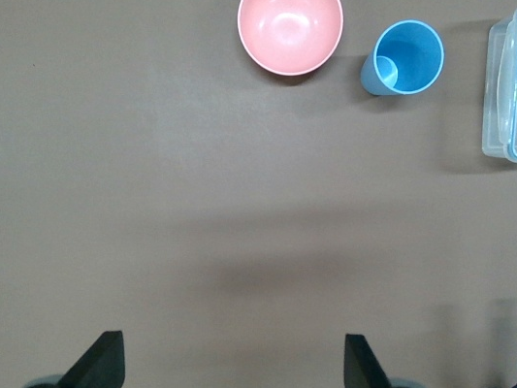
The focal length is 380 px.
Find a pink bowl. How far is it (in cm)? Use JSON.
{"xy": [291, 18], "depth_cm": 51.4}
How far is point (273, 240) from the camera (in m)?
0.570
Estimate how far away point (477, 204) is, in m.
0.571
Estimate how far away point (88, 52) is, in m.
0.527
